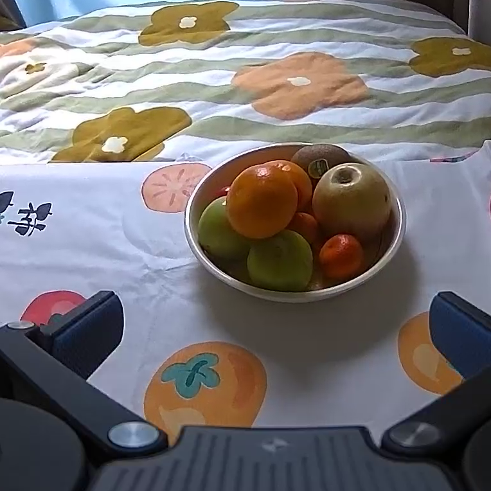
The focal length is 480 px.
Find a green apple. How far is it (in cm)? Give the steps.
Pixel: (280, 259)
Edge pixels: (246, 261), (313, 261)
Size in pixels = 313 - 246 = 67 px
Actual size: about 5.3 cm
Distance from the camera = focal length * actual size / size in pixels = 480 * 5.3 / 67 = 38.0 cm
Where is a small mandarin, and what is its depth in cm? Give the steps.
Pixel: (341, 254)
Edge pixels: (319, 267), (362, 246)
Size in pixels = sqrt((362 - 319)^2 + (267 - 246)^2) = 48 px
Actual size: about 3.9 cm
Distance from the camera = focal length * actual size / size in pixels = 480 * 3.9 / 48 = 39.0 cm
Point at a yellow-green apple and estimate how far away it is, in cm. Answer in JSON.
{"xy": [353, 202], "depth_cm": 40.3}
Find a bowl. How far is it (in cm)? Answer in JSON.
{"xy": [388, 253], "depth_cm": 38.4}
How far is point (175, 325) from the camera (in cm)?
38.0
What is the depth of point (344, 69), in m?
1.060
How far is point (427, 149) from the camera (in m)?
0.818
